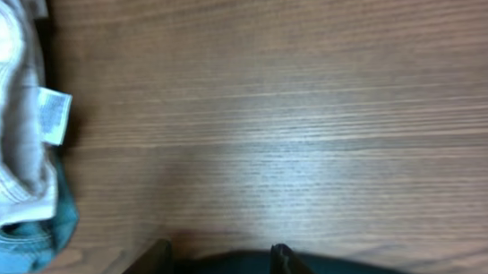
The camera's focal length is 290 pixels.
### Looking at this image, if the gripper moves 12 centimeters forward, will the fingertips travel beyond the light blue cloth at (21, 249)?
yes

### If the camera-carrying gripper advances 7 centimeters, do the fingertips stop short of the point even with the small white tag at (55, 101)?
yes

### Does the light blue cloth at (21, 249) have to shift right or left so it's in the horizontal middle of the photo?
right

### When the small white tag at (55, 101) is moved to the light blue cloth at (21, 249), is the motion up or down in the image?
down

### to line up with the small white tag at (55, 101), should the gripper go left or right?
left

